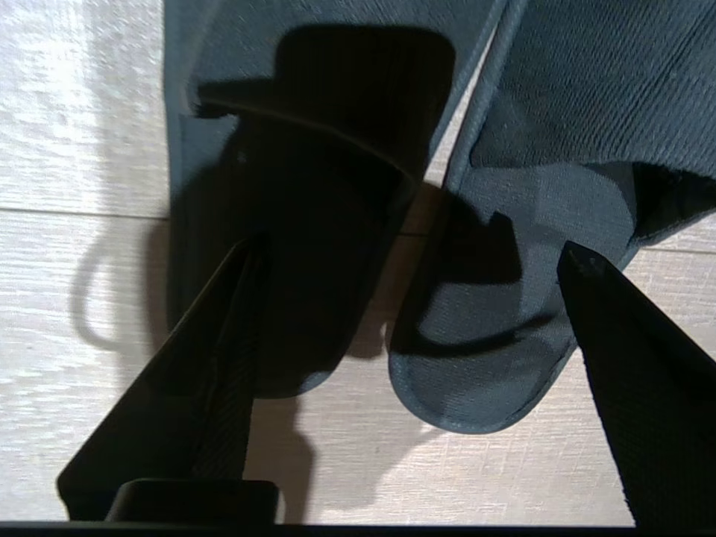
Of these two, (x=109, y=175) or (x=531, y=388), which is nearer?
(x=109, y=175)

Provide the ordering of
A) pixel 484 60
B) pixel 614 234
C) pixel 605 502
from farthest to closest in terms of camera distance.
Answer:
pixel 605 502 → pixel 614 234 → pixel 484 60

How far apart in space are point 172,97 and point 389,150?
7.7 cm

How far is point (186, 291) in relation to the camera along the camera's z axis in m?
0.202

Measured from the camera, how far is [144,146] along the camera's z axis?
18.0 centimetres

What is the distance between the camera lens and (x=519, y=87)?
0.161 m

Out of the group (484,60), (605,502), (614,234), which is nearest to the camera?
(484,60)

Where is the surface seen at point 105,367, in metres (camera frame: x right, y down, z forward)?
(-0.114, 0.045, 0.223)

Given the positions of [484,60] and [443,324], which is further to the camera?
[443,324]

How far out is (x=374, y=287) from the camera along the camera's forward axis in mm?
209

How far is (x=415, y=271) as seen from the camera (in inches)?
8.25

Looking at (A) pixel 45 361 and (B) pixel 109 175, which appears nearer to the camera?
(B) pixel 109 175

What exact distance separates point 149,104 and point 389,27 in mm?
88

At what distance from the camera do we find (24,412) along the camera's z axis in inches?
9.07

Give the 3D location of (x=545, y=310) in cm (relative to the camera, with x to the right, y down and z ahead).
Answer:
(8.2, 1.8, 20.5)

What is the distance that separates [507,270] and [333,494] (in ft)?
0.544

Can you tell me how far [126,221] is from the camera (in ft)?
0.631

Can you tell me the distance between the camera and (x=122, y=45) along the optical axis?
0.165m

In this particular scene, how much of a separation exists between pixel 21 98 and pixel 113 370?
11.8 centimetres

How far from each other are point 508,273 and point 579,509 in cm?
19.7

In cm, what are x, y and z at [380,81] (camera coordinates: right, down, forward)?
(0.8, -6.4, 16.5)

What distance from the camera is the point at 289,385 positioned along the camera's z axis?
0.741ft

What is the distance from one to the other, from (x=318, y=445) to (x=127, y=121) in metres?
0.177
